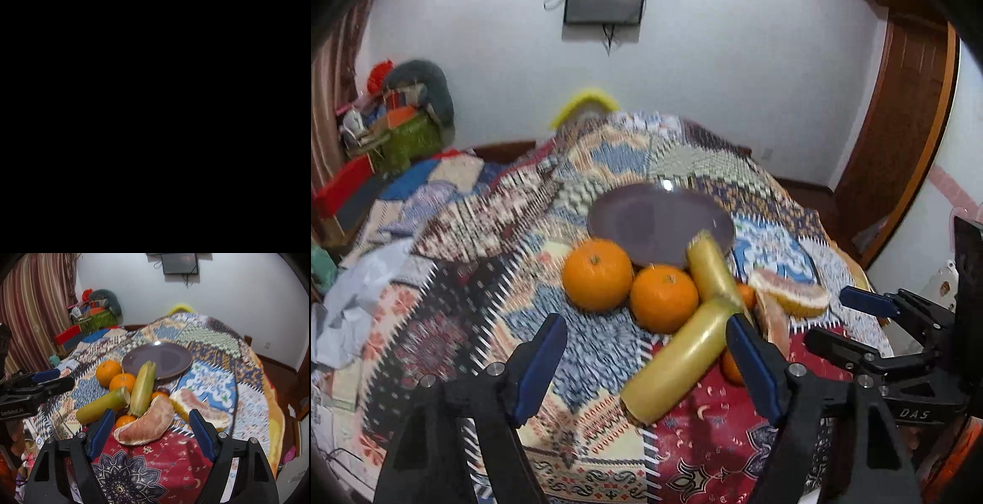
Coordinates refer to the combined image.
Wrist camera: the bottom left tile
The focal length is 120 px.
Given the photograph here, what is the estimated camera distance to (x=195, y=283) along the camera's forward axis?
3.073ft

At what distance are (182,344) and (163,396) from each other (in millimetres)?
263

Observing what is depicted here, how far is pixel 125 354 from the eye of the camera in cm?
37.5

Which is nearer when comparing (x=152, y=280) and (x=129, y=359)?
(x=129, y=359)

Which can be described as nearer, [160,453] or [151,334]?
[160,453]

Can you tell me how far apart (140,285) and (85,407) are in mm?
1614

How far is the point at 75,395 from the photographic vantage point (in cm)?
25.3

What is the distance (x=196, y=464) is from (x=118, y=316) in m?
1.908

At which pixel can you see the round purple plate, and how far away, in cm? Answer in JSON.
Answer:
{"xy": [173, 353], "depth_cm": 34.2}

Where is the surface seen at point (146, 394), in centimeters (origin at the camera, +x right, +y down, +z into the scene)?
(-0.7, 2.3, 20.4)

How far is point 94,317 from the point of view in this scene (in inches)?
50.32

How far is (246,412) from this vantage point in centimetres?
18.5

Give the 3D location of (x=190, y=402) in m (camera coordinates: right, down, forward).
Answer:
(0.067, 0.037, 0.195)

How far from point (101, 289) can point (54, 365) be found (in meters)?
1.300

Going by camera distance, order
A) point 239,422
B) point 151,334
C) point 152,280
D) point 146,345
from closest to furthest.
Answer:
point 239,422 < point 146,345 < point 151,334 < point 152,280

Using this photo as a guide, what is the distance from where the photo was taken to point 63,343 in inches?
34.19

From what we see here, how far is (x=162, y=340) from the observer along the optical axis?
1.500 feet

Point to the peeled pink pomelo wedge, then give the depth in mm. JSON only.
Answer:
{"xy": [146, 426], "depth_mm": 160}

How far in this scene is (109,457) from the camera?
144mm
